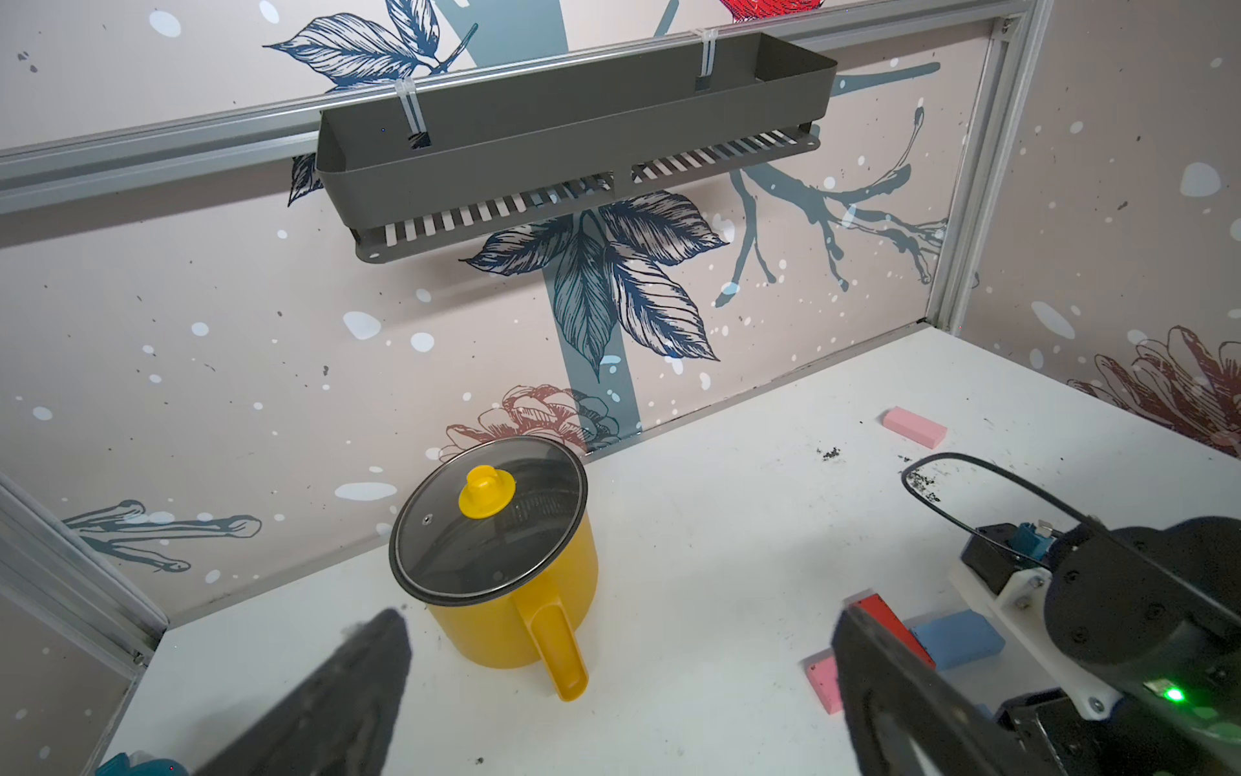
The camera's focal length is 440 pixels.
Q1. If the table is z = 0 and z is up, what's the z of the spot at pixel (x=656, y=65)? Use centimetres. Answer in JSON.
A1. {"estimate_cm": 40.3}

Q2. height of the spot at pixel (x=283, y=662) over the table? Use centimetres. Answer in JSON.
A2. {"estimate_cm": 0.0}

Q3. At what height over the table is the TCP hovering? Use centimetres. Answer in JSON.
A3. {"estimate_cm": 30.8}

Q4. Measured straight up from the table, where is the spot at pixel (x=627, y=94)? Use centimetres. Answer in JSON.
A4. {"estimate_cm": 38.6}

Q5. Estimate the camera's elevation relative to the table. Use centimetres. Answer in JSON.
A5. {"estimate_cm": 40.1}

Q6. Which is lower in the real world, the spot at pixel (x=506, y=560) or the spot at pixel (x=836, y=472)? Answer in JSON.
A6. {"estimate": "spot at pixel (x=836, y=472)"}

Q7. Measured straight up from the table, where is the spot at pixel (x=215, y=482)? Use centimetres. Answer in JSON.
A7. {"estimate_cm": 12.1}

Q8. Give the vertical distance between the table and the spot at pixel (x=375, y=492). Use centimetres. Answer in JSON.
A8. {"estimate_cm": 4.0}

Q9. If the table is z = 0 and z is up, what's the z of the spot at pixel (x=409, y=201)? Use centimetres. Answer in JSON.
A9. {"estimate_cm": 35.7}

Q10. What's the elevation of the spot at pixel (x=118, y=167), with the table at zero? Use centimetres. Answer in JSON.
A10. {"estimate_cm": 40.3}

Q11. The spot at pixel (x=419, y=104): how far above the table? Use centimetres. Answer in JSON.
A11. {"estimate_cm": 40.7}

